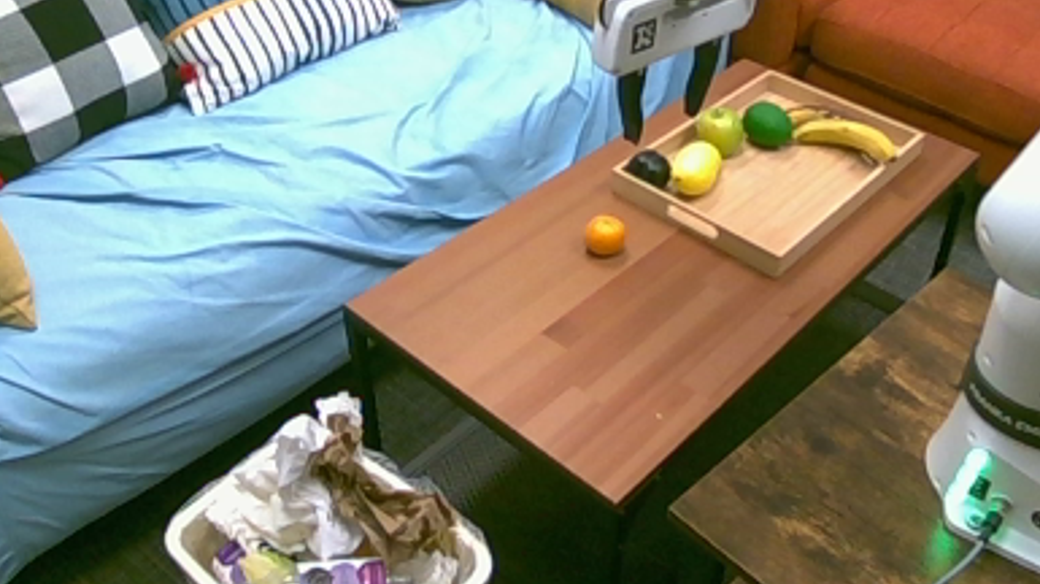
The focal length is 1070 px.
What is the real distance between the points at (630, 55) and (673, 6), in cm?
6.5
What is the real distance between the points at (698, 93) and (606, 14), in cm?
18.9
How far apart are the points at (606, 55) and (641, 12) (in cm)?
5.2
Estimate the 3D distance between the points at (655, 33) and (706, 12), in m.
0.07
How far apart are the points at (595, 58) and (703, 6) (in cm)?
12.7
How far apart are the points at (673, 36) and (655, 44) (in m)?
0.03
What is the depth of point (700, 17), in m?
1.06
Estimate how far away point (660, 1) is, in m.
1.01
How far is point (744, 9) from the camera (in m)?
1.10
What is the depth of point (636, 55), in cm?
102.3
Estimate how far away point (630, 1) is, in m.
0.99
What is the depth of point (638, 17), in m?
1.00
